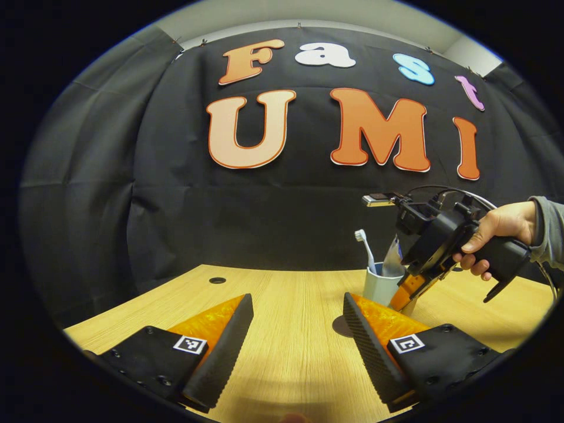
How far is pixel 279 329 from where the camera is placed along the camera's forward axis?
0.325 metres

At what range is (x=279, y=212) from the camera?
622mm

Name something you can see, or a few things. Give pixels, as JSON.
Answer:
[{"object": "small black-and-white square marker", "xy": [190, 344]}]

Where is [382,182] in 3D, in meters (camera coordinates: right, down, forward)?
(0.342, -0.115, 0.562)

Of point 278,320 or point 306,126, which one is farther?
point 306,126

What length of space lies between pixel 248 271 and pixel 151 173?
0.552 meters

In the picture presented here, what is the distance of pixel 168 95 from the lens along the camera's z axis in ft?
1.732

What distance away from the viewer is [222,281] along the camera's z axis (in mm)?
567

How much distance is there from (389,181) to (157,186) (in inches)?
32.62

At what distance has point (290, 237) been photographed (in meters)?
0.636

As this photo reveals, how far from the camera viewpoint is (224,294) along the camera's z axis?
1.571ft

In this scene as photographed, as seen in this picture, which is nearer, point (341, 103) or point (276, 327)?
point (276, 327)

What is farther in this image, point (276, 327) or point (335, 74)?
point (335, 74)

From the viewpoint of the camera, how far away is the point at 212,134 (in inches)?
23.95

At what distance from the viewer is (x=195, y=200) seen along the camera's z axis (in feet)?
2.184

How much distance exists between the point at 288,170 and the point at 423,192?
513 millimetres

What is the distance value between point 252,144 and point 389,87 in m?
0.601

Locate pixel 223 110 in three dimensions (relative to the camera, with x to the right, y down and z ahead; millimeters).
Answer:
(-233, -440, 593)
